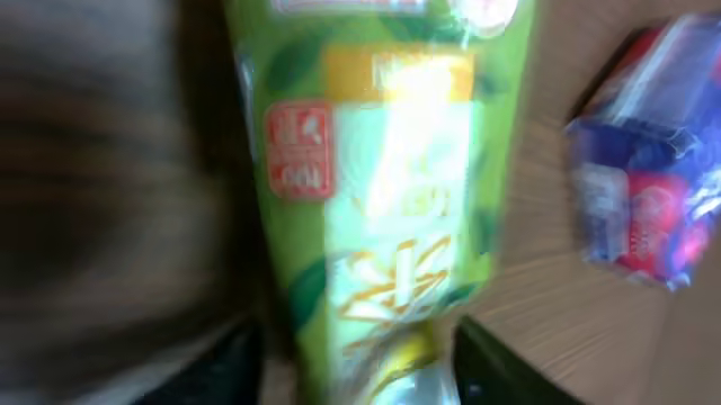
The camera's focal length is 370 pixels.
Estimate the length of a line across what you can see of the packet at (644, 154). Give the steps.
True span ≈ 15.5 cm
Endpoints: (644, 30), (644, 278)
Apparent span = 278 - 30 = 248 px
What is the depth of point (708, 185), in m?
0.188
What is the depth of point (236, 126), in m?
0.094
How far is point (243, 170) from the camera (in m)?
0.097
